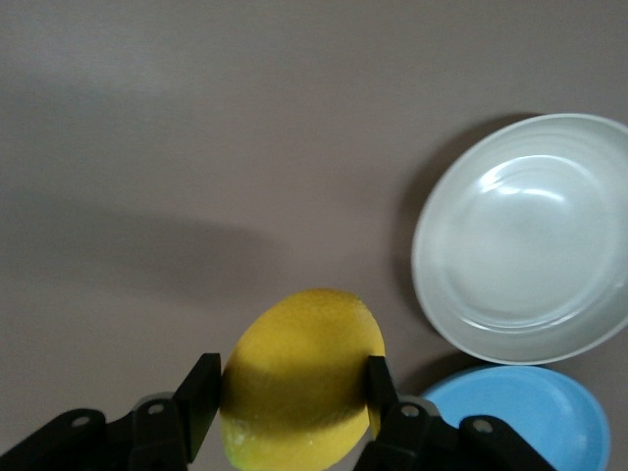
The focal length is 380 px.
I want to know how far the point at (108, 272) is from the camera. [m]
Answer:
Approx. 0.311 m.
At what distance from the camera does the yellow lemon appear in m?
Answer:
Approx. 0.136 m.
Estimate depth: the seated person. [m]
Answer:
Can't see any seated person.
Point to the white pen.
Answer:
Not in frame.
